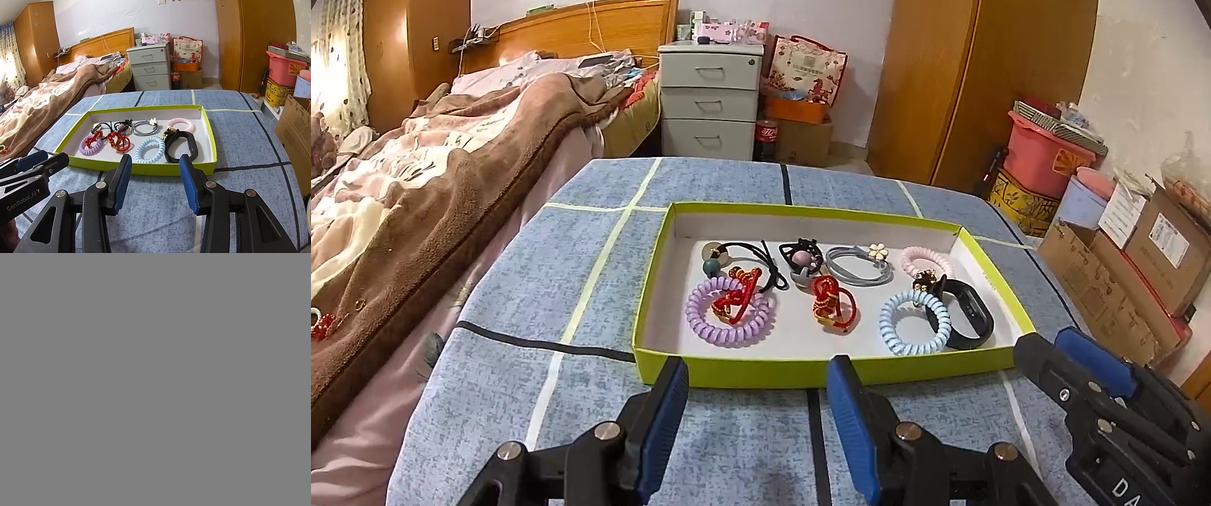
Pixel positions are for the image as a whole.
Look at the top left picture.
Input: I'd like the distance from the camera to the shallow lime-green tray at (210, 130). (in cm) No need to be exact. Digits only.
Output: 22
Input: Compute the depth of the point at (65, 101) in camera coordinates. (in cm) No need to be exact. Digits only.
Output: 68
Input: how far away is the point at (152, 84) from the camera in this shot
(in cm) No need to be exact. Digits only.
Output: 142
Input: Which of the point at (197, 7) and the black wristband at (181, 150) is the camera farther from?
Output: point at (197, 7)
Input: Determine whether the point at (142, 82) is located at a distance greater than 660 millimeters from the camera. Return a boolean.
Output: True
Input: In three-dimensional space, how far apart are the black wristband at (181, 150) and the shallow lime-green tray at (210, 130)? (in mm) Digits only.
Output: 59
